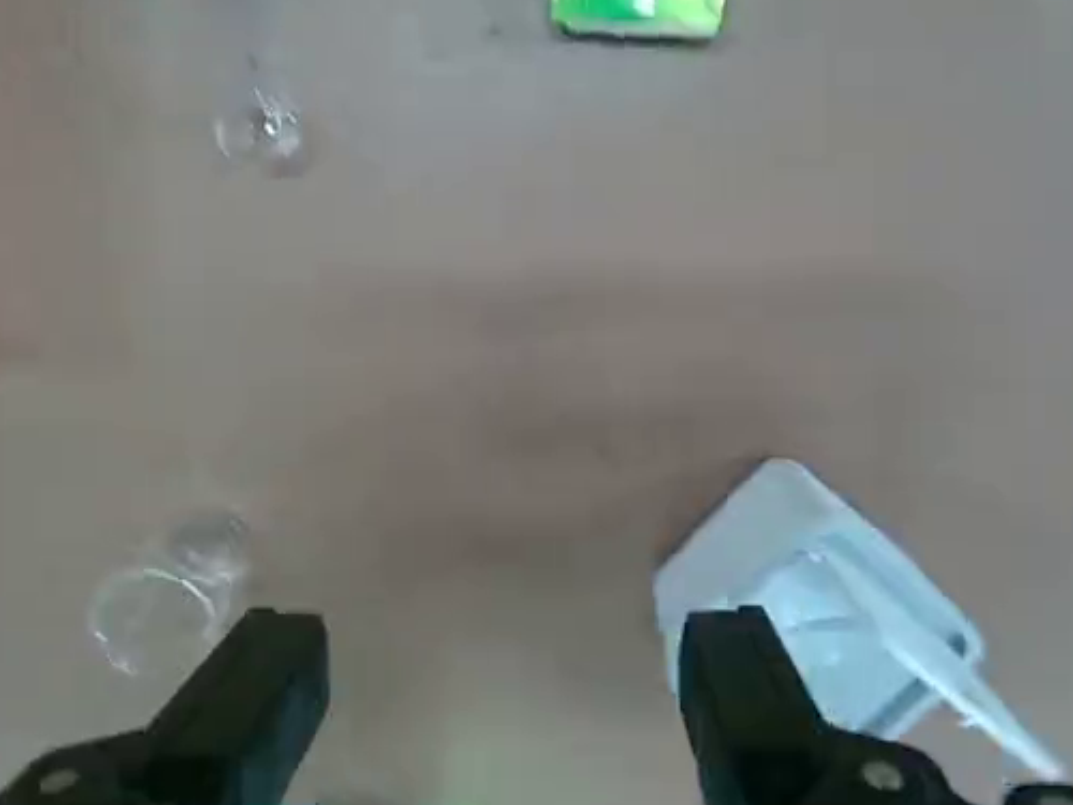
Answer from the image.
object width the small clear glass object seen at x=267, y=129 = 0.052 meters
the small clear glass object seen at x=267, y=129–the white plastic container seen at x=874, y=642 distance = 0.535 meters
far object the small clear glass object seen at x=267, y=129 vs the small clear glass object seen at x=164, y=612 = the small clear glass object seen at x=164, y=612
